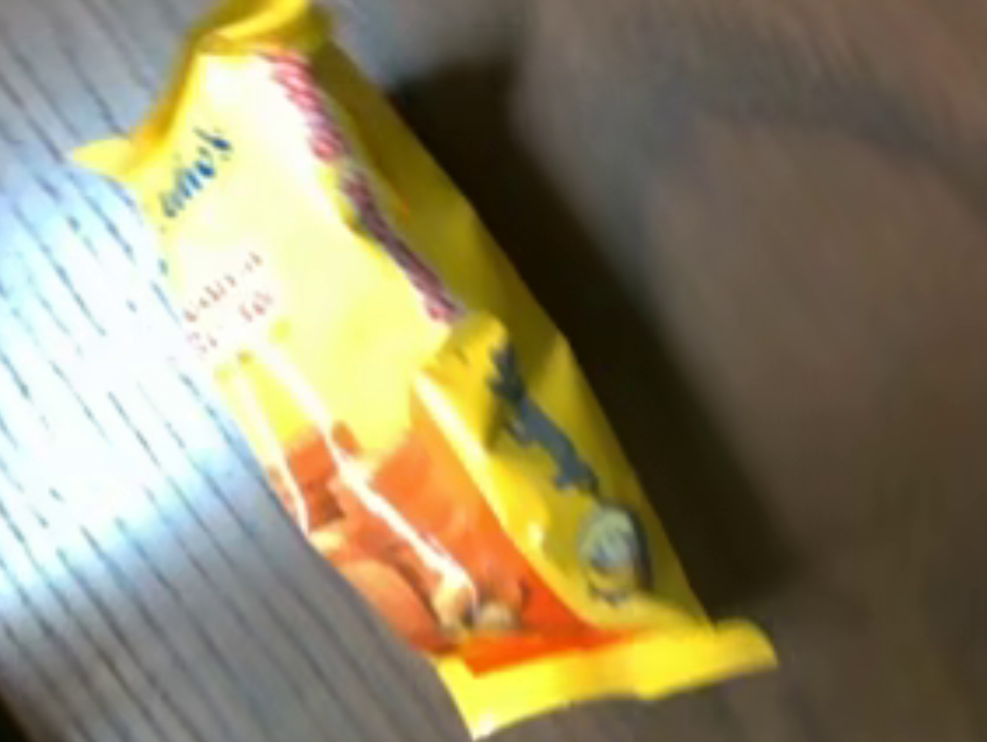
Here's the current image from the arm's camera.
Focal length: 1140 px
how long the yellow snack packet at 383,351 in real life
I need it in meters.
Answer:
0.109 m.
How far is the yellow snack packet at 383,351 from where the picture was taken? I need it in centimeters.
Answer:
15.0 cm.
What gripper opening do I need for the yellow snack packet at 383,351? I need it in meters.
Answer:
0.045 m.
